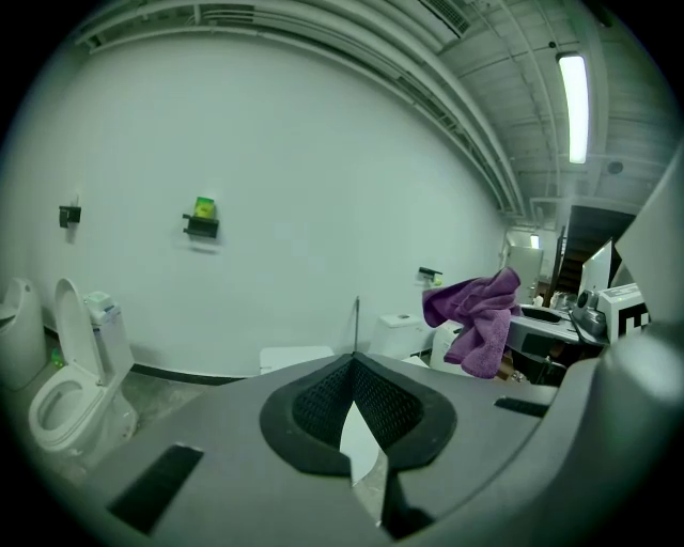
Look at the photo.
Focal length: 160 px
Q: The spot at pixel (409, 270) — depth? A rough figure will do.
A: 1.4 metres.
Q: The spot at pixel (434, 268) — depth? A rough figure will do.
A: 1.6 metres.
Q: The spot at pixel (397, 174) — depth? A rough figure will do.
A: 1.1 metres.
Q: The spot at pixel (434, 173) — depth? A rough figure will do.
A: 1.3 metres.
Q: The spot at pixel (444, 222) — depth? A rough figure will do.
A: 1.5 metres.
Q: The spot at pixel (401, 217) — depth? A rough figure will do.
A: 1.2 metres.
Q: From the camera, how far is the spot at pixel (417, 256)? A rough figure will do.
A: 1.4 metres.
